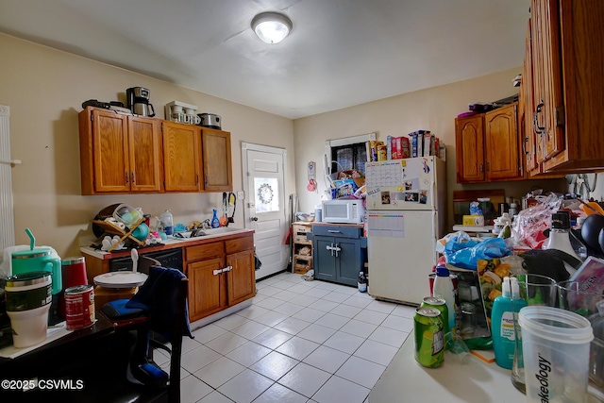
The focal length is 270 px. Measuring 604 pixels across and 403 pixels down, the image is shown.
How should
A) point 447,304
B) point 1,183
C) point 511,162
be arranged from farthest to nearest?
point 511,162
point 1,183
point 447,304

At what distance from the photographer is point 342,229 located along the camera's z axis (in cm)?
389

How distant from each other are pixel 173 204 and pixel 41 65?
5.47 feet

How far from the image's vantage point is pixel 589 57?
0.66m

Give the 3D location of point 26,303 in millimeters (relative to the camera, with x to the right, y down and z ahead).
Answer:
(-918, 340, 896)

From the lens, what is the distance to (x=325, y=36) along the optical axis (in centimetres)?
234

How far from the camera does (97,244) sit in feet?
8.03

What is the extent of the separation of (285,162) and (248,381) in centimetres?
349

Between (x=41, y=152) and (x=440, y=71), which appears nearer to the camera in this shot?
(x=41, y=152)

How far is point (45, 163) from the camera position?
235 cm

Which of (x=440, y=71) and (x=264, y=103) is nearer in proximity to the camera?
(x=440, y=71)

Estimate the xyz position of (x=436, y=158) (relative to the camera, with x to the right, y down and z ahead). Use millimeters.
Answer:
(1515, -489, 3025)

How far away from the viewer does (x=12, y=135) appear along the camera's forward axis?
2189 millimetres

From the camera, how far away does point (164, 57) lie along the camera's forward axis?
261cm

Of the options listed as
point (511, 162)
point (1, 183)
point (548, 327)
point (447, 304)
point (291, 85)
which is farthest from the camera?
point (291, 85)

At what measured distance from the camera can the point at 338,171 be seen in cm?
453

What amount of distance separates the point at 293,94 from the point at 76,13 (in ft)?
7.75

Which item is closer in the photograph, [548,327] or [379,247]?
[548,327]

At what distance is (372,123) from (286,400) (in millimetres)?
3679

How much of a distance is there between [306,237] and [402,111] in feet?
7.95

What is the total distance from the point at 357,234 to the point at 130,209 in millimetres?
2729

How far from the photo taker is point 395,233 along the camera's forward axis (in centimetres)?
319

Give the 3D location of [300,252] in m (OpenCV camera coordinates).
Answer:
(-0.02, 0.87, 4.61)
